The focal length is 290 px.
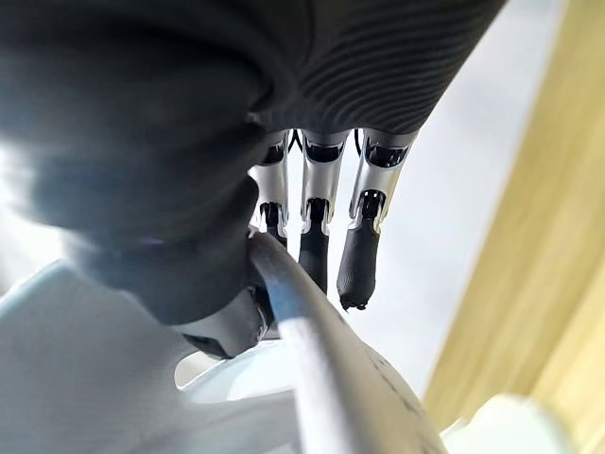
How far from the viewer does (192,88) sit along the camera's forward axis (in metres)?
0.04

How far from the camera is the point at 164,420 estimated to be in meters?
0.10

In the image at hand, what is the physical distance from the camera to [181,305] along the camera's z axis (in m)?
0.07

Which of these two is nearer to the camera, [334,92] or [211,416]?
[334,92]

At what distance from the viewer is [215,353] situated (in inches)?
3.33

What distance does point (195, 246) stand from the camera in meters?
0.06

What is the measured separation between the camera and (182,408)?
0.10 meters

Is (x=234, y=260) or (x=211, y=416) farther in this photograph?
(x=211, y=416)

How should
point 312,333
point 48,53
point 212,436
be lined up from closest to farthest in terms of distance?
point 48,53
point 312,333
point 212,436

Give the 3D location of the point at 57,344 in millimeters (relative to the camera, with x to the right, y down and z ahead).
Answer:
(-64, 28, 76)

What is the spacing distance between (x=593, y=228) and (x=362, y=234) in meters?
0.25

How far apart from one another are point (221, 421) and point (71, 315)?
66 mm

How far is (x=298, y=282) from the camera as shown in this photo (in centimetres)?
7.3

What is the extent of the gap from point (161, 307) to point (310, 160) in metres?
0.09

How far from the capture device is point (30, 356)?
0.242 feet

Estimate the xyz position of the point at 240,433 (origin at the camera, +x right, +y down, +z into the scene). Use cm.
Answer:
(-2.0, 7.3, 10.6)

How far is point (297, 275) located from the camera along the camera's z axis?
0.07 m

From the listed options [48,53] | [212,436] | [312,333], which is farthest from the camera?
[212,436]

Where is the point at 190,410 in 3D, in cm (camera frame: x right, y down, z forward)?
(-3.9, 6.3, 10.5)

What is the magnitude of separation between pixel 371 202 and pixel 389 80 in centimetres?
7.5

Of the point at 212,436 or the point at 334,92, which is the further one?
the point at 212,436
